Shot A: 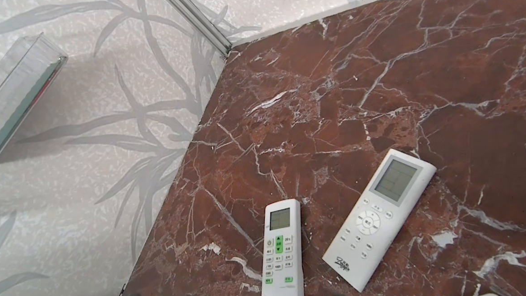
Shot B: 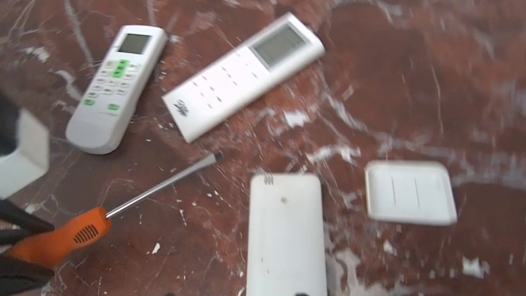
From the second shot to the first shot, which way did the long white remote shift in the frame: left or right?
right

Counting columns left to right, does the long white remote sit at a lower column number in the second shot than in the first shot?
yes

